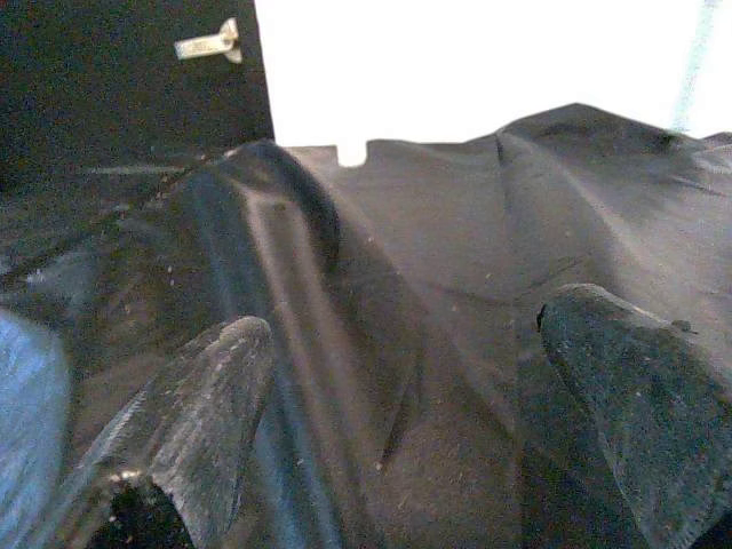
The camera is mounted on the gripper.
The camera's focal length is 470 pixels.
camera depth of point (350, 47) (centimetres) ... 61
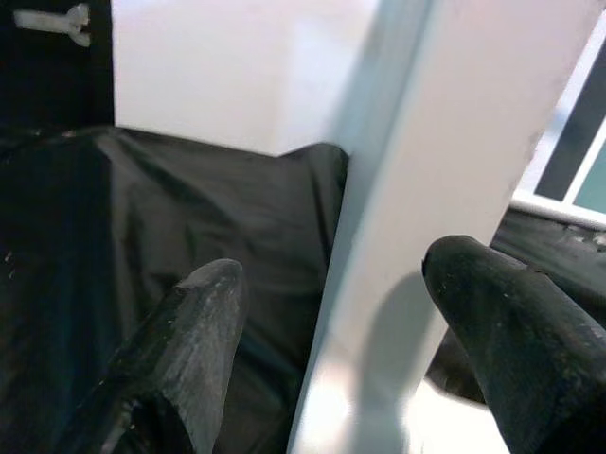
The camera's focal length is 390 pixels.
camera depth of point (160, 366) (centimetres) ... 6
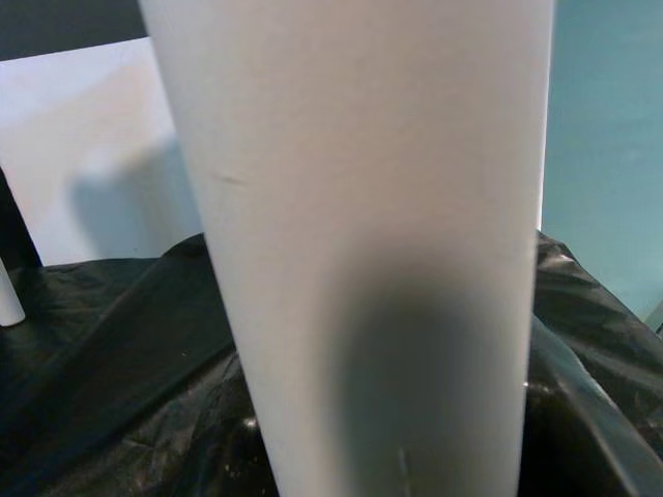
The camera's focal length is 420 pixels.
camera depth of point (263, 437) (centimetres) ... 6
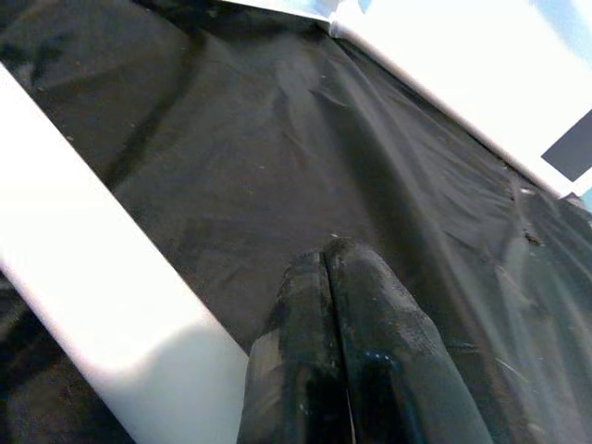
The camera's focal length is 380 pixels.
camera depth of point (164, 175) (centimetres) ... 16
